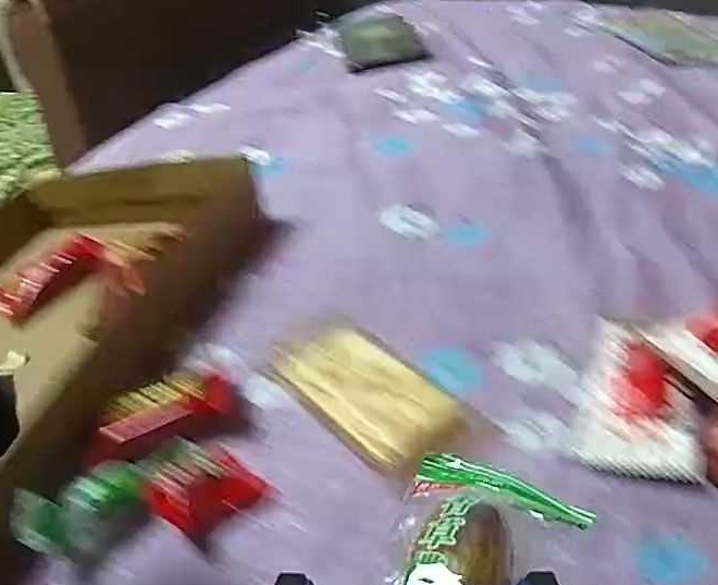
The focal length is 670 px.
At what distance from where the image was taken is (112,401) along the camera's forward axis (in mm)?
269

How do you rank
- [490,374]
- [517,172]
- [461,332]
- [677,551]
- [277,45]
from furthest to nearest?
1. [277,45]
2. [517,172]
3. [461,332]
4. [490,374]
5. [677,551]

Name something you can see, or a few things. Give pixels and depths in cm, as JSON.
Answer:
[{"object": "green-wrapped brown snack", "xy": [456, 569], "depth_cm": 11.2}]

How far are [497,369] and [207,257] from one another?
15.7cm

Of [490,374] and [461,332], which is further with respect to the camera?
[461,332]

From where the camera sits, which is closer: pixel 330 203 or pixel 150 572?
pixel 150 572

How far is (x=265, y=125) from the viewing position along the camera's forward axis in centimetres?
50.3

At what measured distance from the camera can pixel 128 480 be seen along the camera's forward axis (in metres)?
0.22

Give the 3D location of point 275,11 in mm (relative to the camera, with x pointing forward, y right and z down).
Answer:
(1744, -237, -788)

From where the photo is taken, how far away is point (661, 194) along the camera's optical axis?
31.8cm

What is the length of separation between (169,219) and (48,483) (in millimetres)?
202

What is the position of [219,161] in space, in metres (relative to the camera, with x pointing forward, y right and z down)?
(0.365, -0.078, -0.074)

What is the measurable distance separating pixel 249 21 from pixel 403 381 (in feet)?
5.48

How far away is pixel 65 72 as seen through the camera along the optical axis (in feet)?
4.29

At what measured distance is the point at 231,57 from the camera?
165.9 centimetres

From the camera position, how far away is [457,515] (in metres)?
0.12

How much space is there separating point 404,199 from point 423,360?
0.13 meters

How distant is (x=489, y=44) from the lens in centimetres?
58.7
